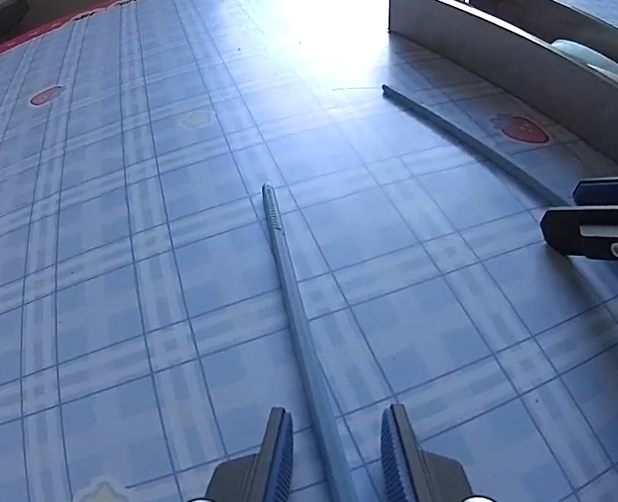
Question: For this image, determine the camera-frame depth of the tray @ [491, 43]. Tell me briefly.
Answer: Depth: 23.4 cm.

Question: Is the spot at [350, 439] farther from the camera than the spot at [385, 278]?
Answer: No

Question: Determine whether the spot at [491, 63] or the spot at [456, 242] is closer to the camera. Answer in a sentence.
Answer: The nearer one is the spot at [456, 242].

